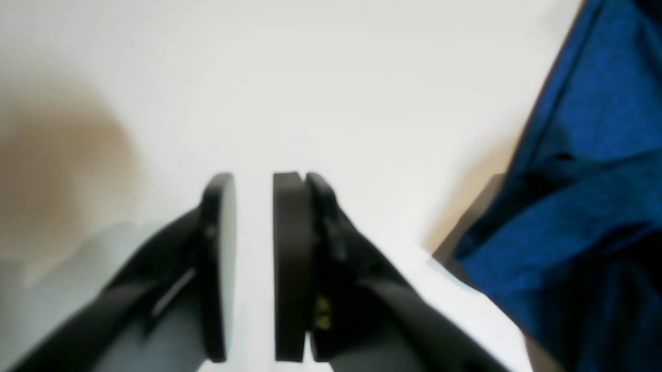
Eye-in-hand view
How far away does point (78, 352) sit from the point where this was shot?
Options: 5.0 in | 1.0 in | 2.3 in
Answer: 2.3 in
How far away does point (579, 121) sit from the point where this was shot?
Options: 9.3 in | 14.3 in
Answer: 9.3 in
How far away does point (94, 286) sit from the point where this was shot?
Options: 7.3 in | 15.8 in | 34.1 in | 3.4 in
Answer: 7.3 in
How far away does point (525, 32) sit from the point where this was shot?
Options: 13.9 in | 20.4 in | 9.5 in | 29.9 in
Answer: 9.5 in
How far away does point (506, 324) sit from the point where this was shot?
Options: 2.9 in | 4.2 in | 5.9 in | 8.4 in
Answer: 8.4 in
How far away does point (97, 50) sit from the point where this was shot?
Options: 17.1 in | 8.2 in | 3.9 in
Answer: 8.2 in
